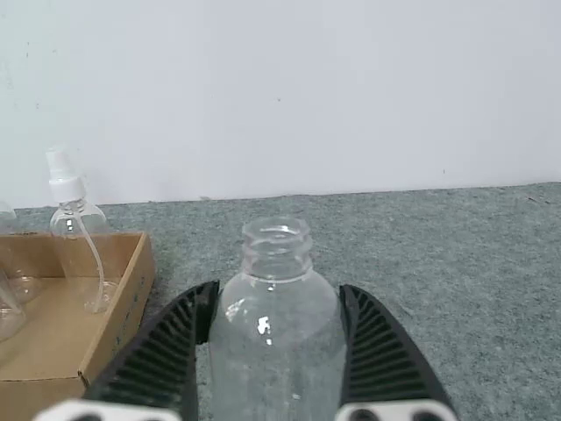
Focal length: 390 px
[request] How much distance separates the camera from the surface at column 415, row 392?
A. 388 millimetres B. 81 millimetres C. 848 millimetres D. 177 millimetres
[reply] B
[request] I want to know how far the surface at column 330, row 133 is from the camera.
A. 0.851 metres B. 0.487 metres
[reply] B
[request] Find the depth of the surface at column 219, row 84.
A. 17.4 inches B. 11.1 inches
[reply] A
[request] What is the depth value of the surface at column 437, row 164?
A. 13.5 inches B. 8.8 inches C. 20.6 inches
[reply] C
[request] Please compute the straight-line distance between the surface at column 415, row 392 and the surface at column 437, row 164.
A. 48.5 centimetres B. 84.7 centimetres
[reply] A
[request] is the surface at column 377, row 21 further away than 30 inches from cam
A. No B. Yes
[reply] A
